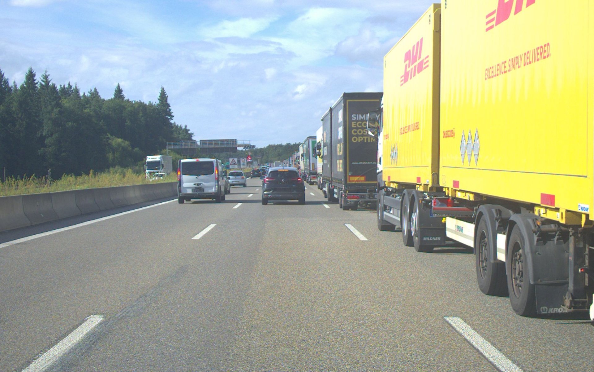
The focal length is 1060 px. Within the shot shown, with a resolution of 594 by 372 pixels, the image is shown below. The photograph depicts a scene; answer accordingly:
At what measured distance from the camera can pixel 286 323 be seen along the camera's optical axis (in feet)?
34.1

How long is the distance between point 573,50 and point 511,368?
8.60 feet

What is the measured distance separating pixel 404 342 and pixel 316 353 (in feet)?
3.61

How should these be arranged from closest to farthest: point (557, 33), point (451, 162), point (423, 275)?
point (557, 33) < point (423, 275) < point (451, 162)

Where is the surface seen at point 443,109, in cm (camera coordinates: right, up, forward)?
(232, 113, 1655)

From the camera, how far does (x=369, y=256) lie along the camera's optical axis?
18.0m

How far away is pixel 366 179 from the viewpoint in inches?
1389

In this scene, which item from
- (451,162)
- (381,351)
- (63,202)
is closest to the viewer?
(381,351)

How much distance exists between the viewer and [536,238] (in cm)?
1042

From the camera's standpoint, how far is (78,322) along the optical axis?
405 inches

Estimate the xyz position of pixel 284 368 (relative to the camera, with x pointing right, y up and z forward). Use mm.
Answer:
(-83, -1394, 8006)

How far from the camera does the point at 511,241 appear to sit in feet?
38.1

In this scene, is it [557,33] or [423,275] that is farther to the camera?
[423,275]

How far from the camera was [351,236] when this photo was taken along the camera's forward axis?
2319cm

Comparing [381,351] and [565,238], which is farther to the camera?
[565,238]

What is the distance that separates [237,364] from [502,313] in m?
4.01

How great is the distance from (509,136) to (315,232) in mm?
13125

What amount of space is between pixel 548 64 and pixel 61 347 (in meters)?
5.05

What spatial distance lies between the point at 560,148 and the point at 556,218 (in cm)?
84

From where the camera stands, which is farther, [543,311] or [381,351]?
[543,311]

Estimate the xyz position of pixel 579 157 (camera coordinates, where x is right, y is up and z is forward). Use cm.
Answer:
(232, 20, 865)

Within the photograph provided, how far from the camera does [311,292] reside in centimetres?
1290

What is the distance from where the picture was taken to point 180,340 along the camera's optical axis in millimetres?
9341
